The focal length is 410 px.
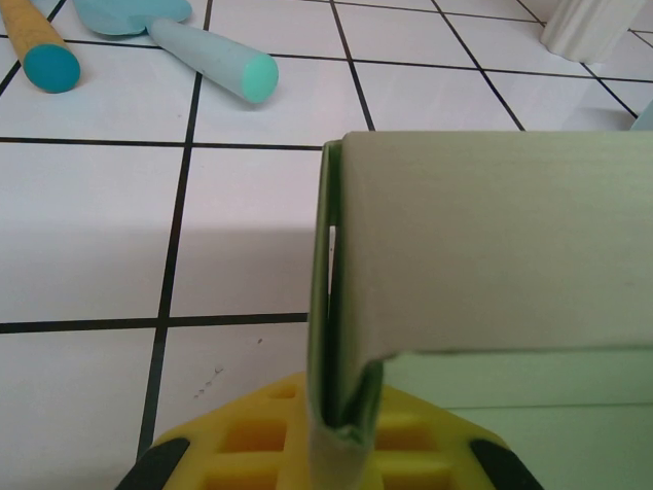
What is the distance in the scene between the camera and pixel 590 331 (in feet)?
0.210

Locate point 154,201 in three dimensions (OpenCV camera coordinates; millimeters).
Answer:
(-75, -19, 178)

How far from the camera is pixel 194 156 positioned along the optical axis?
0.199 m

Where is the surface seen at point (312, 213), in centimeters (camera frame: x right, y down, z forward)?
(-0.7, -1.4, 18.6)

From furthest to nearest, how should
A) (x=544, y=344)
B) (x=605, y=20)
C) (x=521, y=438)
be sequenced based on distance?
(x=605, y=20)
(x=521, y=438)
(x=544, y=344)

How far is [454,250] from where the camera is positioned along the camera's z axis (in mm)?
77

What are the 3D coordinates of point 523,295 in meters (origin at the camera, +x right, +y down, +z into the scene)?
(0.034, 0.009, 0.070)

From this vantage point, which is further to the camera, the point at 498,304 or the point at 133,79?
the point at 133,79

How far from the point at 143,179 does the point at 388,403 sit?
157 mm

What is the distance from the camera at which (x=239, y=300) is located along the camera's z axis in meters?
0.152

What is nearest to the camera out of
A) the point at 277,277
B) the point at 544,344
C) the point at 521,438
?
the point at 544,344

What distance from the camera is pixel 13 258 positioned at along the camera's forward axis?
0.494 feet

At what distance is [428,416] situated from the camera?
7.0 cm

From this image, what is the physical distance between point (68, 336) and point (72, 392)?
0.067ft

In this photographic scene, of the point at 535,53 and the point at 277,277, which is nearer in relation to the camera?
the point at 277,277

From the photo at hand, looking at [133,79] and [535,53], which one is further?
[535,53]

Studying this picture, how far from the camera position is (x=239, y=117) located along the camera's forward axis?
0.735 ft

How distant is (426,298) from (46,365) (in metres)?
0.125

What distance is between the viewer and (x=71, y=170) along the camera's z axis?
0.601ft

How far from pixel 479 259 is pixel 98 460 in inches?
4.58

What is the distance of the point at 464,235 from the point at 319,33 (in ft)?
0.902

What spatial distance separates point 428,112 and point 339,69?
0.223 ft

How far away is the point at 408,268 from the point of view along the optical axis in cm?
7.4
